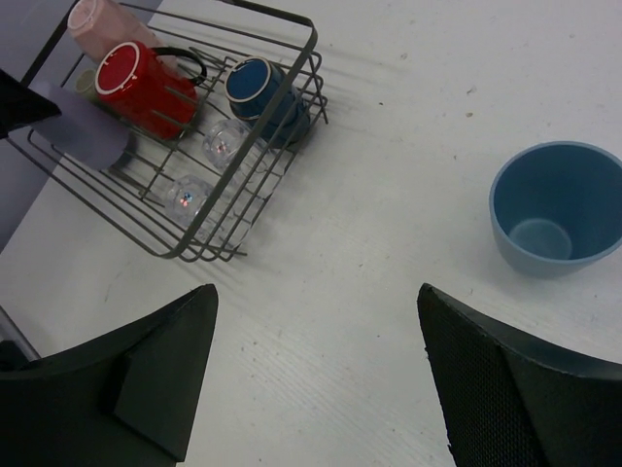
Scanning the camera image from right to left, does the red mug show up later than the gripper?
Yes.
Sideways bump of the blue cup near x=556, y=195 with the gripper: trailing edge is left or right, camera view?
Left.
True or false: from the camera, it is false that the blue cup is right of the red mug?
False.
